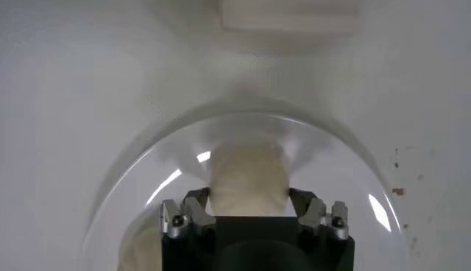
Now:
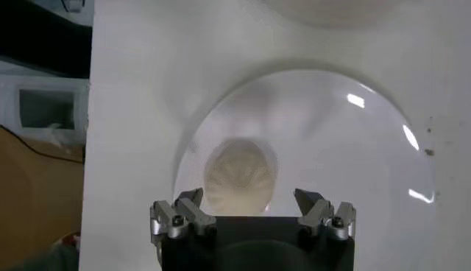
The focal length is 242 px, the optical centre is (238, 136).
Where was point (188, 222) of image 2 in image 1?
on the gripper
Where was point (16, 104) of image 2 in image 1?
out of view
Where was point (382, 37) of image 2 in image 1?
[328, 63]
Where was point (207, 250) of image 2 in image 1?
on the gripper
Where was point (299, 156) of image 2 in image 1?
hidden
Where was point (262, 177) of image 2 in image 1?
hidden
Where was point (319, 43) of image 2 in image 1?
[254, 78]
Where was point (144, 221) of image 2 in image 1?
out of view
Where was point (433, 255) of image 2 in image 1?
out of view
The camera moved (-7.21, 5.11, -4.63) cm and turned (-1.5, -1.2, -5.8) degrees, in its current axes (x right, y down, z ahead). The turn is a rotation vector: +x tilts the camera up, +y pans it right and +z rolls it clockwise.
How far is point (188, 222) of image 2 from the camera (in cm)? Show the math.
Match in image 1: it moves with the camera, so can't triangulate
Depth by eye: about 15.3 cm
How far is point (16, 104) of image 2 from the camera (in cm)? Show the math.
Match in image 1: out of view, so can't triangulate
Depth by eye: about 77.9 cm
